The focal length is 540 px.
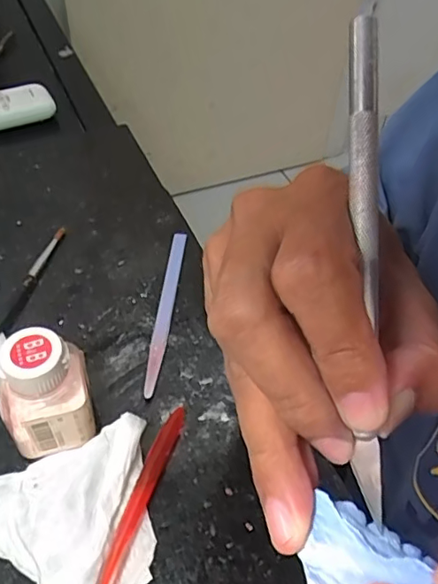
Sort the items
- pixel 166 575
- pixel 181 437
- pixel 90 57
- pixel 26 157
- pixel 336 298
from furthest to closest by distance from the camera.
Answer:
pixel 90 57
pixel 26 157
pixel 181 437
pixel 166 575
pixel 336 298

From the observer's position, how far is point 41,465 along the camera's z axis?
0.284 meters

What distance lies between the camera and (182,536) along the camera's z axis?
272 mm

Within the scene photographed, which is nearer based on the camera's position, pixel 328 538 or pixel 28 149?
pixel 328 538

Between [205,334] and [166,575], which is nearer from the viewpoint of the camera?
[166,575]

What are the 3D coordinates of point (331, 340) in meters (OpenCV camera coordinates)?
(0.028, 0.012, 0.135)

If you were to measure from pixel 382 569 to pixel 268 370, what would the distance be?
56 millimetres

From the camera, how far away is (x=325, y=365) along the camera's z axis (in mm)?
139

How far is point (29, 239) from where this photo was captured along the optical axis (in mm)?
396

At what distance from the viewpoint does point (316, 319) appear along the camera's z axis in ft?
0.439

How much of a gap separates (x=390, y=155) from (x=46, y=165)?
0.278 meters

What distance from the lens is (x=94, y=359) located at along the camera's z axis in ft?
1.095

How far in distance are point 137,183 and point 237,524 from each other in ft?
0.928

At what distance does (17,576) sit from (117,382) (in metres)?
0.111

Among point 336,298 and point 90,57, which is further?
point 90,57

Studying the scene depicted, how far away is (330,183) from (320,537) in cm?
9.6

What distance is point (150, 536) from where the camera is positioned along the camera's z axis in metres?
0.269

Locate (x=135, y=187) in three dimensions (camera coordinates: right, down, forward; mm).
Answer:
(-69, -87, 448)

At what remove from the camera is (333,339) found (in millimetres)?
135

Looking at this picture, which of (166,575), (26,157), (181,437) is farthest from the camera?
(26,157)

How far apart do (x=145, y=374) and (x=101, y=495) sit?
7.7 centimetres

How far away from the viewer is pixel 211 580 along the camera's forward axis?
0.260 meters

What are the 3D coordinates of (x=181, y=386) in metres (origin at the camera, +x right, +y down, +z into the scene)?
(-0.022, 0.057, 0.326)
